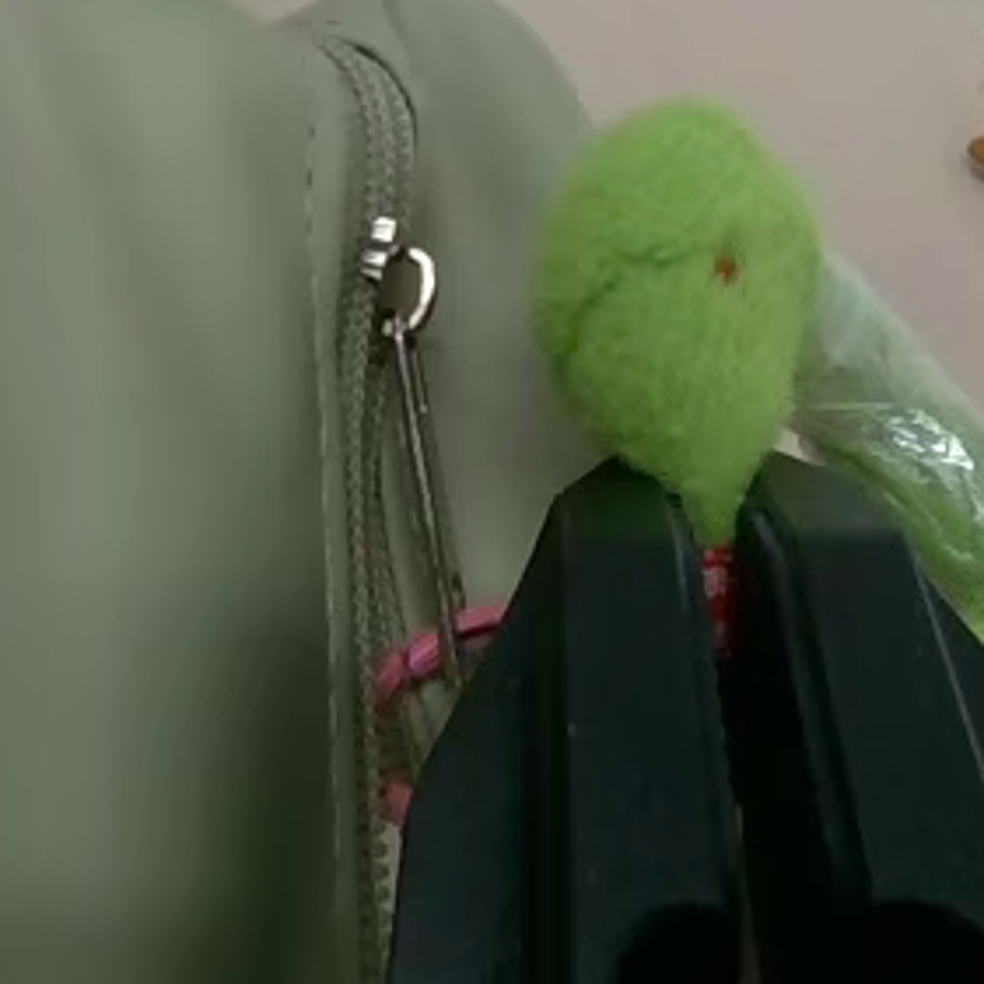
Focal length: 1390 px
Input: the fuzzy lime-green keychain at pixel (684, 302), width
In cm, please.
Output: 1.9 centimeters
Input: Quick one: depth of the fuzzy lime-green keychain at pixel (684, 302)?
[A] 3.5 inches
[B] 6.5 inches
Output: [A]
